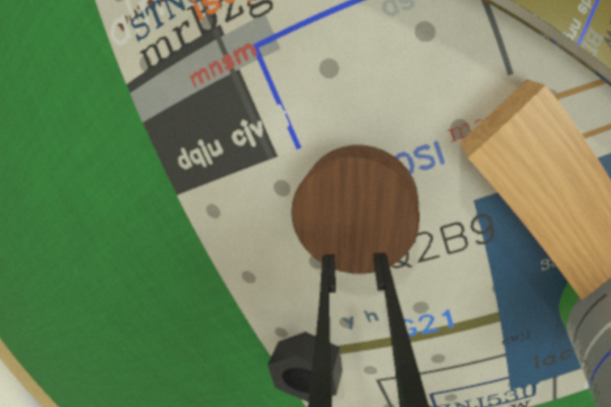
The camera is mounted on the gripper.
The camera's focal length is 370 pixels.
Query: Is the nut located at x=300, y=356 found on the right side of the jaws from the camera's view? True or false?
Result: false
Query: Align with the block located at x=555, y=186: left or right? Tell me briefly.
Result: The block located at x=555, y=186? right.
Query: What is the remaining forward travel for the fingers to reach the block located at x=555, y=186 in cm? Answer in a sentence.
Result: I'd say 0.6 centimetres.
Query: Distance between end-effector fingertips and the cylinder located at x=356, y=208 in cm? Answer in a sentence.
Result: That's about 2.1 centimetres.
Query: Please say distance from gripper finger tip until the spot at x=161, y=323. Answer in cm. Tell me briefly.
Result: 18.3 centimetres, roughly.
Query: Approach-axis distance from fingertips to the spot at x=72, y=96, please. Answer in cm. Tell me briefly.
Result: Close to 9.2 centimetres.
